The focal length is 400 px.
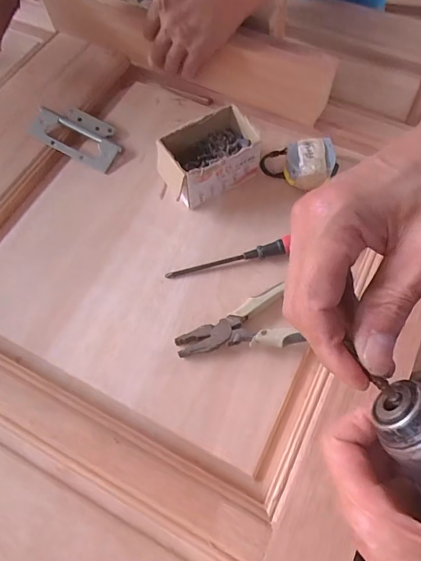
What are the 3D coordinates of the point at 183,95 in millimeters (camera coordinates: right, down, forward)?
(-41, -281, 611)

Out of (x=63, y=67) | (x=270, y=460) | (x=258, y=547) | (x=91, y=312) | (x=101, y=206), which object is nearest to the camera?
(x=258, y=547)

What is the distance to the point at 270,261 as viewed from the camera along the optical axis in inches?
19.00

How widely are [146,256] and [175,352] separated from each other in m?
0.13

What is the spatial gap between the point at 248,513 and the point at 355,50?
2.207ft

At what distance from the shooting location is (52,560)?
0.37 metres

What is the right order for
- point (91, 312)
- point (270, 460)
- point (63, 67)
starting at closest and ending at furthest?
point (270, 460) → point (91, 312) → point (63, 67)

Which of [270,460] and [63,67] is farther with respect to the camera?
[63,67]

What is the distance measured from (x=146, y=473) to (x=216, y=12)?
1.702ft

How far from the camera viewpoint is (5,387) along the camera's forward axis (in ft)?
1.38

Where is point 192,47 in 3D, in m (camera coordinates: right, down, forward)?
(-0.023, -0.293, 0.509)

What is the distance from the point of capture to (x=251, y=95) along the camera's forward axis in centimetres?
56.5

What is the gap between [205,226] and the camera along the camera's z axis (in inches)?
20.01

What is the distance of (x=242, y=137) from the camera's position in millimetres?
521

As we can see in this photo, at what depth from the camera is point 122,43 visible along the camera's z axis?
0.60 m

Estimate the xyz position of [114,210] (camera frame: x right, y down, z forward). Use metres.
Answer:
(-0.125, -0.091, 0.525)

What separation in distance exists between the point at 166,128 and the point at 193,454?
1.410 feet

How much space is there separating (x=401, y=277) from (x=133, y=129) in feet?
1.63

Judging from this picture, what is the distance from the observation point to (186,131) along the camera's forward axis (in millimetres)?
498

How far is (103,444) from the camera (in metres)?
0.39

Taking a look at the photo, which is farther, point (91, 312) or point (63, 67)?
point (63, 67)

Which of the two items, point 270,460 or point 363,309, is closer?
point 363,309

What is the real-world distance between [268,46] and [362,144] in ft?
0.59
